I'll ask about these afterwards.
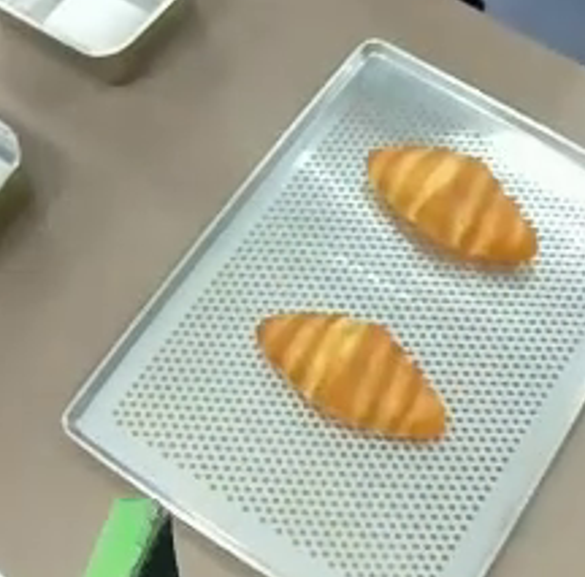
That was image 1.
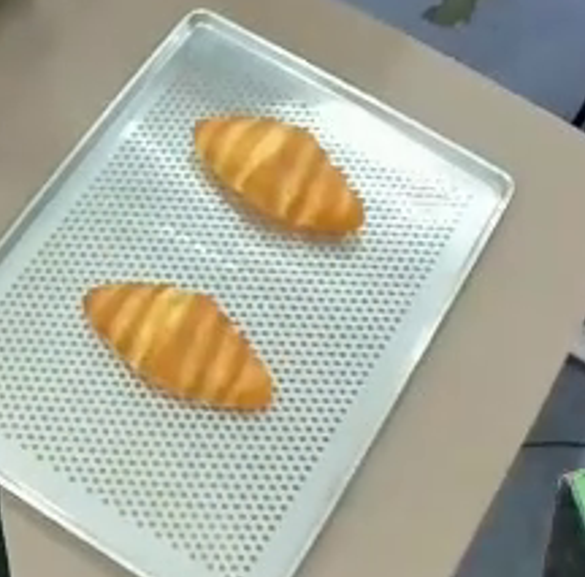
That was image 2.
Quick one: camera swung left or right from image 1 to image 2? right
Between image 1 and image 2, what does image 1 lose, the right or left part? right
